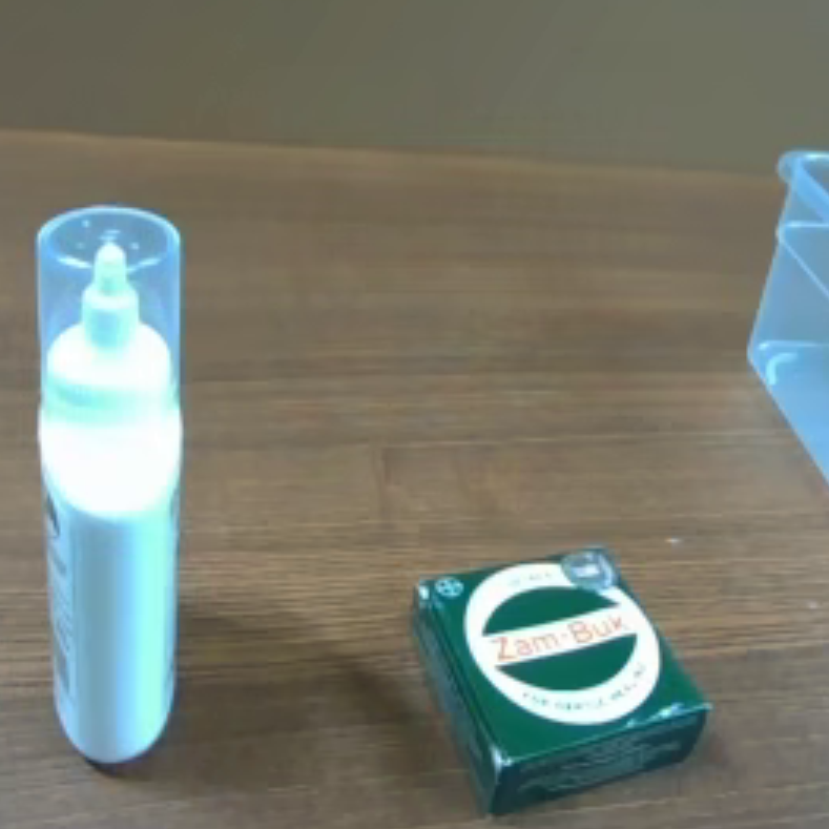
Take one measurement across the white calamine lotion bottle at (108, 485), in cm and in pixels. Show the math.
True size ≈ 2.7 cm
Edges: (45, 485), (178, 485)
Size in pixels = 178 − 45 = 133 px
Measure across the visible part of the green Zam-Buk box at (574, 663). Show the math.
True size ≈ 6.7 cm
Edges: (438, 704), (665, 637)
Size in pixels = √((665 − 438)² + (704 − 637)²) = 237 px
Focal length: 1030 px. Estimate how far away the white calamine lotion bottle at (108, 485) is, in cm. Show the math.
Distance = focal length × true size ÷ size in pixels = 1030 × 2.7 ÷ 133 = 20.9 cm
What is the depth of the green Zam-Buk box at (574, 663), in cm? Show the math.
Distance = focal length × true size ÷ size in pixels = 1030 × 6.7 ÷ 237 = 29.1 cm
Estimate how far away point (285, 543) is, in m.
0.338
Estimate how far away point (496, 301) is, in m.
0.493
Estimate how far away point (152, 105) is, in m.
0.589
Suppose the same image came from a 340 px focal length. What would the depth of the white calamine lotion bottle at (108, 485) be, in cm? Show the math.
Distance = focal length × true size ÷ size in pixels = 340 × 2.7 ÷ 133 = 6.9 cm
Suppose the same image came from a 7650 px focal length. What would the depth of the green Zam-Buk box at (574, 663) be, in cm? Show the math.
Distance = focal length × true size ÷ size in pixels = 7650 × 6.7 ÷ 237 = 216.3 cm
